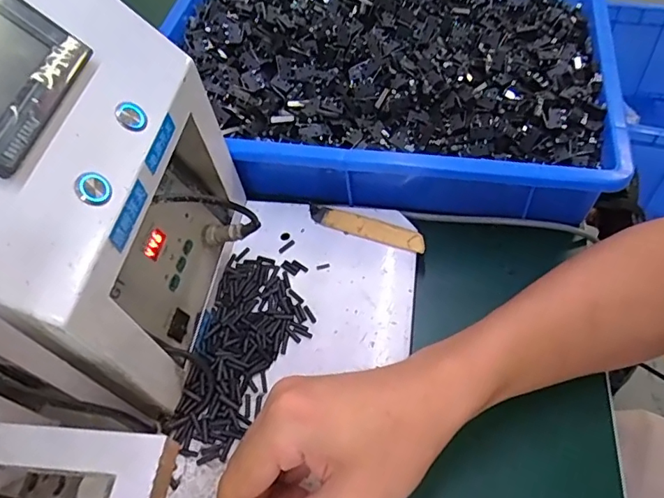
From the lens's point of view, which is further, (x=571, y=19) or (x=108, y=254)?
(x=571, y=19)

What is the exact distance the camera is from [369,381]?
0.289m

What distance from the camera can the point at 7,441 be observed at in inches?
8.50

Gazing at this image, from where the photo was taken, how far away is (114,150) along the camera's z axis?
27.8cm

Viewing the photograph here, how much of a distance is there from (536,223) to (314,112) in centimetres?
21.0

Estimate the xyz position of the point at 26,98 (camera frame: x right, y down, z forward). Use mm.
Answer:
(-143, -71, 246)

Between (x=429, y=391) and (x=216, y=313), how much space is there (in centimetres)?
18.5

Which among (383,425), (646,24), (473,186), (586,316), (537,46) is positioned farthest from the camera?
(646,24)

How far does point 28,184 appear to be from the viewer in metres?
0.243

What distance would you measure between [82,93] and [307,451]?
21.8 cm

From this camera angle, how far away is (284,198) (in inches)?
18.08

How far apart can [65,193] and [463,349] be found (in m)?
0.228

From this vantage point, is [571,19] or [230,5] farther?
[230,5]

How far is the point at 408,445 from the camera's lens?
26.6 cm

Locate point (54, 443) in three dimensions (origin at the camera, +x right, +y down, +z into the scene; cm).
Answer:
(-10.9, 7.7, 21.3)

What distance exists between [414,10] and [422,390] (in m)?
0.390

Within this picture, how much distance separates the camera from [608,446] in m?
0.318

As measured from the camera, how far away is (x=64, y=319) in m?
0.238

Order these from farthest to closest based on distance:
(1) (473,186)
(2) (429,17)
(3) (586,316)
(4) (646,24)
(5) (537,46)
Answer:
1. (4) (646,24)
2. (2) (429,17)
3. (5) (537,46)
4. (1) (473,186)
5. (3) (586,316)

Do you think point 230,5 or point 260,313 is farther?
point 230,5

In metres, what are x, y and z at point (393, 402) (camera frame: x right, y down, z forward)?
(0.033, 0.081, 0.272)

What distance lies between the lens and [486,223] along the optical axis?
421mm
